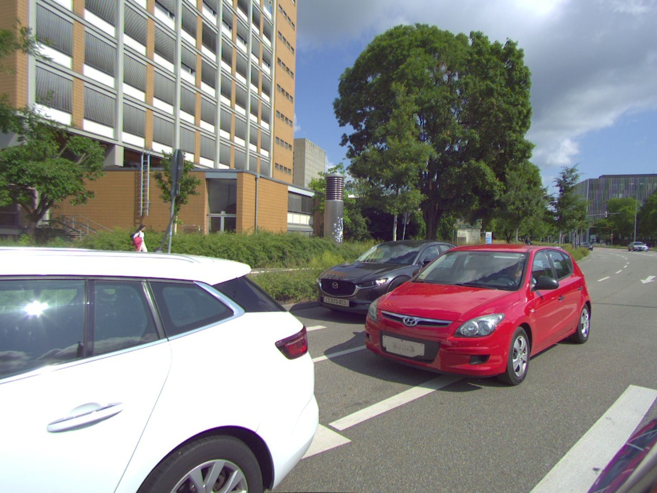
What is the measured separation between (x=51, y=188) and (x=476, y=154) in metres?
27.3

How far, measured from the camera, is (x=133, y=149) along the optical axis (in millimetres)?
31465

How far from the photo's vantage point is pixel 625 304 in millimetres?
10219

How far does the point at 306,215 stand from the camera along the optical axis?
34.4 metres

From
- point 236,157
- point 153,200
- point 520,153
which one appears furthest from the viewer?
point 236,157

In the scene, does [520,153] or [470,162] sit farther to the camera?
[520,153]

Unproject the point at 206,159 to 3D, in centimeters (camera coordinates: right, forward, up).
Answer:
(-1259, 4146, 866)

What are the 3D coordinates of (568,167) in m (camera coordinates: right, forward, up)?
(17.66, 30.78, 5.57)

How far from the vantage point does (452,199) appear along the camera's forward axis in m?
31.6

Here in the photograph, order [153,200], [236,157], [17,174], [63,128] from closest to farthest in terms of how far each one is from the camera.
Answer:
1. [63,128]
2. [17,174]
3. [153,200]
4. [236,157]

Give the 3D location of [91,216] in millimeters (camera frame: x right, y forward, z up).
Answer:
(-15632, 26192, 1877)

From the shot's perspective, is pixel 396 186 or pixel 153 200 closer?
pixel 396 186

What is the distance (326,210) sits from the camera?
65.3 ft

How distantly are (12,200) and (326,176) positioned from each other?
17.4 metres

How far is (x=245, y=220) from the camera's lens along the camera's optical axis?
24725mm

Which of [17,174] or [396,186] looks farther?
[17,174]

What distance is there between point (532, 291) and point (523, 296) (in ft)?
0.78

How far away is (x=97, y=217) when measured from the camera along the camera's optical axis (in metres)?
26.1

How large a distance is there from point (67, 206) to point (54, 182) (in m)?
6.80

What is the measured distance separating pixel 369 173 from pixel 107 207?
67.1ft

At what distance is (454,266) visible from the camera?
6554 millimetres

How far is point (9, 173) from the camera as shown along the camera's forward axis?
20.8 m

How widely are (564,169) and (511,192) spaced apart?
13527 millimetres
